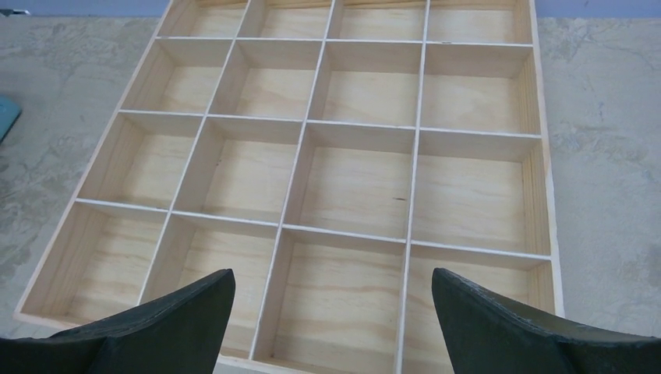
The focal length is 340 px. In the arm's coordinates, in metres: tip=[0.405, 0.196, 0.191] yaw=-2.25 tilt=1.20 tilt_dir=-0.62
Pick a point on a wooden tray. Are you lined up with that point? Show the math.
Wooden tray: pixel (319, 160)
Spot straight below the gripper: (361, 317)
Error right in the image ≈ -0.038 m
Error up in the image ≈ 0.161 m
Image right, in the arm's axes = (cos(yaw), sin(yaw)) = (cos(-2.25), sin(-2.25)) = (-0.628, -0.778)
Image up, in the arm's axes = (-sin(yaw), cos(yaw)) = (0.778, -0.628)
Move = error right × image right + error up × image up = -0.038 × (-0.628, -0.778) + 0.161 × (0.778, -0.628) = (0.149, -0.072) m
Goal = tip + move = (0.405, 0.196) + (0.149, -0.072) = (0.554, 0.124) m
Length of the move = √(0.149² + (-0.072)²) = 0.165 m
Lined up (within 0.02 m)? 0.165 ≥ 0.02, so no
